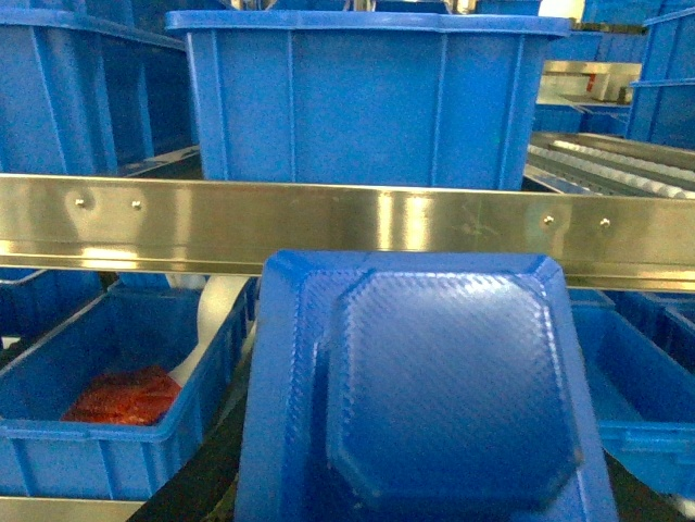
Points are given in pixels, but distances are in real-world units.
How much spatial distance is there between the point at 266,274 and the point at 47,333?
101.8cm

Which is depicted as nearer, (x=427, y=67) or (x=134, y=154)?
(x=427, y=67)

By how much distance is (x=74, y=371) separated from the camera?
91.4 centimetres

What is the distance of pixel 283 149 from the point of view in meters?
0.41

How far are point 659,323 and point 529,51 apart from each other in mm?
1004

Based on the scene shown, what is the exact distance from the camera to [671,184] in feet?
2.56

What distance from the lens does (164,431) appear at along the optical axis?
0.64 metres

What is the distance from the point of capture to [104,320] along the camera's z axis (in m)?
1.02

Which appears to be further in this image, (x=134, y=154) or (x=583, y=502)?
(x=134, y=154)

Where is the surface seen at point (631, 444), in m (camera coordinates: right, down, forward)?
(0.436, 0.274, 0.695)

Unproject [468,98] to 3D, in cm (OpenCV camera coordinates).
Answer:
(9.8, -15.5, 38.8)

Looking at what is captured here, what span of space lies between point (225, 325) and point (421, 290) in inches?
36.78

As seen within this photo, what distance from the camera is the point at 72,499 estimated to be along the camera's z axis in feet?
2.27

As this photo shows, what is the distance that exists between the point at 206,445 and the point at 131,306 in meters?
1.11

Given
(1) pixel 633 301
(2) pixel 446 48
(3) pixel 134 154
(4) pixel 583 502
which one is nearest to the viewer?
(4) pixel 583 502

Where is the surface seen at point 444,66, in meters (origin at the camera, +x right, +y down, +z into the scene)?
(0.075, -0.176, 0.374)

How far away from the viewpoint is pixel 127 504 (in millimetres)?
689

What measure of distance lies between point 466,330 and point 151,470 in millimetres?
747

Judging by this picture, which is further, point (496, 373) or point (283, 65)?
point (283, 65)

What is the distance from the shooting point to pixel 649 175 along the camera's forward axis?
2.762ft

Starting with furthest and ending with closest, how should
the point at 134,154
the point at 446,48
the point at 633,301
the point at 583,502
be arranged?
the point at 633,301 → the point at 134,154 → the point at 446,48 → the point at 583,502

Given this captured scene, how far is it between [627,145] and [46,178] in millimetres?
1171

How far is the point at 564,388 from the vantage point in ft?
0.20
